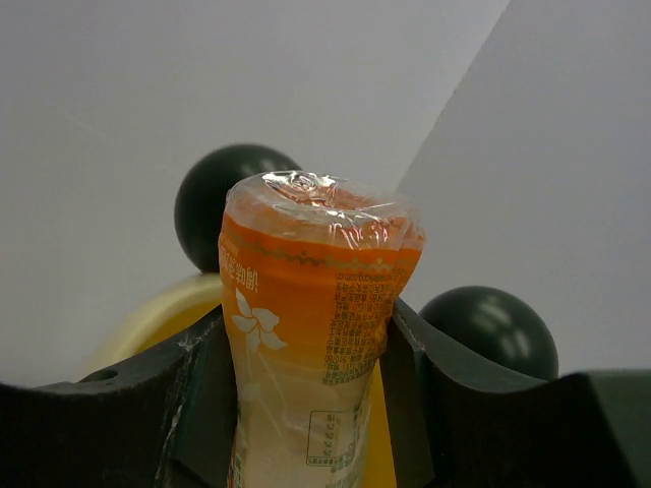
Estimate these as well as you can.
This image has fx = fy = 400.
> From the camera, how far is the spot at (x=428, y=275)? Roughly is fine. Don't use digits.
Fifty-seven centimetres
> Need depth of the spot at (x=144, y=394) from the camera. Roughly is fine. Don't use digits.
Six centimetres
> Is the distance from the camera to the spot at (x=64, y=160) greater than the distance to the spot at (x=331, y=145)? Reply YES or NO.
NO
> distance camera the spot at (x=414, y=56)
Roughly is fine. Don't use digits.
Fifty-one centimetres
